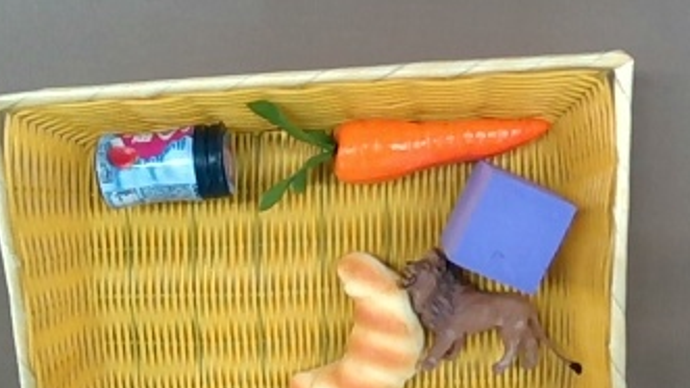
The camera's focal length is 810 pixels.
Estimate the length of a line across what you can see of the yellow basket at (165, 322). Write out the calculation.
Actual size ~ 38.0 cm
Edge pixels: (13, 320), (624, 278)
Apparent size = sqrt((624 - 13)**2 + (320 - 278)**2) = 612 px
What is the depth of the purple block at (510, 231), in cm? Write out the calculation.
Actual size ~ 6.7 cm
Edge pixels: (457, 206), (555, 252)
Apparent size = sqrt((555 - 457)**2 + (252 - 206)**2) = 108 px
Distance = focal length * actual size / apparent size = 810 * 6.7 / 108 = 50.2 cm
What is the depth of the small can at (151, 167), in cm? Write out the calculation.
Actual size ~ 8.4 cm
Edge pixels: (95, 173), (232, 159)
Apparent size = sqrt((232 - 95)**2 + (173 - 159)**2) = 138 px
Distance = focal length * actual size / apparent size = 810 * 8.4 / 138 = 49.3 cm
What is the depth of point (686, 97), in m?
0.546
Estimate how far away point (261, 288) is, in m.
0.561
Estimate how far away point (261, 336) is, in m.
0.566
